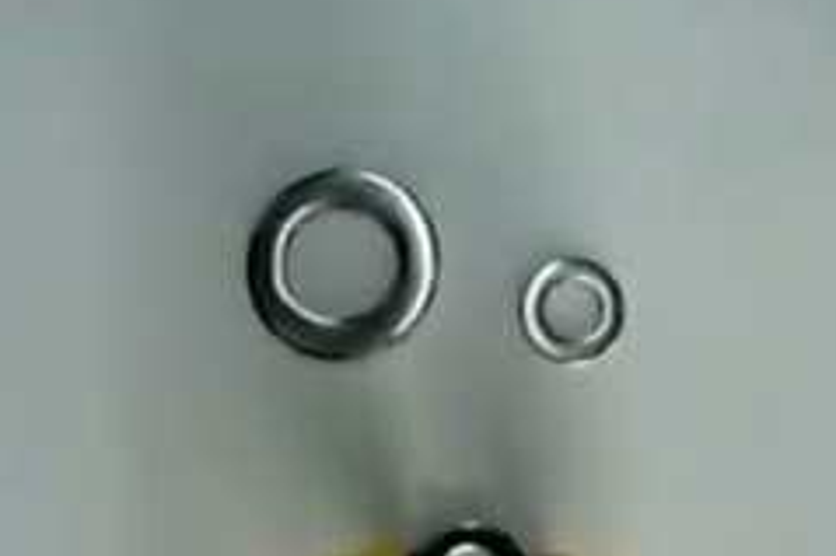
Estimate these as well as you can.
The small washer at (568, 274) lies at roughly 13.2 centimeters from the camera.
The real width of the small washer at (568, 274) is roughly 1.8 centimeters.
